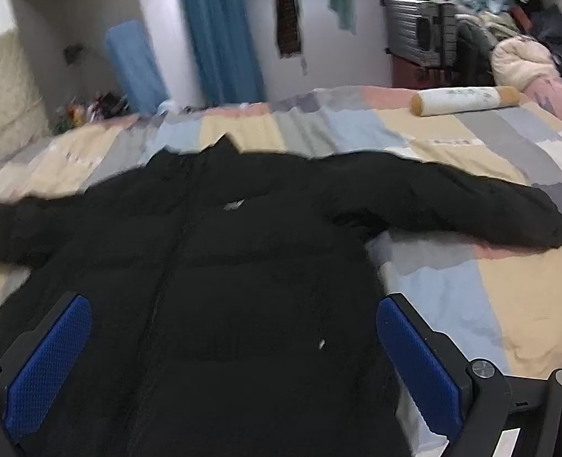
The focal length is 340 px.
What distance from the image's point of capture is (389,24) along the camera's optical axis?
6.239ft

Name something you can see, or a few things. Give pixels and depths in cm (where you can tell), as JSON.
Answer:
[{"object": "patchwork quilt", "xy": [528, 287]}, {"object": "black puffer jacket", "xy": [213, 292], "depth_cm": 42.9}, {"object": "cylindrical bolster", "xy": [467, 102], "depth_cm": 83.5}]

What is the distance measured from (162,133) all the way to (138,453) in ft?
2.822

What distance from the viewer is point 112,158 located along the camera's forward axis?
843mm

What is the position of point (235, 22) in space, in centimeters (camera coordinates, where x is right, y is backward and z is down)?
(-26.1, -189.4, -132.1)

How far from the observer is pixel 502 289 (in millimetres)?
411

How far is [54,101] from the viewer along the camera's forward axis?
1.174m

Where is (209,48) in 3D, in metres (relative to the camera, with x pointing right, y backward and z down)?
(-0.444, -1.959, -1.172)

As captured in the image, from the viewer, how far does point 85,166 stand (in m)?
0.831

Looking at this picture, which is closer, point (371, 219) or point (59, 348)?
point (59, 348)

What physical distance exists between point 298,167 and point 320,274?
0.251 m

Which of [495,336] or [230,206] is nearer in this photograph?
[495,336]

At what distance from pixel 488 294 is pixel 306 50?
85.04 inches

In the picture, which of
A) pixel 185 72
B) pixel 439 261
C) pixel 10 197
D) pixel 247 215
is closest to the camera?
pixel 439 261

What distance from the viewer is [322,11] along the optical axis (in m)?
1.944

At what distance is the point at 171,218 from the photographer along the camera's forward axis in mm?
579

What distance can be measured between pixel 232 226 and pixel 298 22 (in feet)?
4.025

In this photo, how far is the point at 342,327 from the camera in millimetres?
384
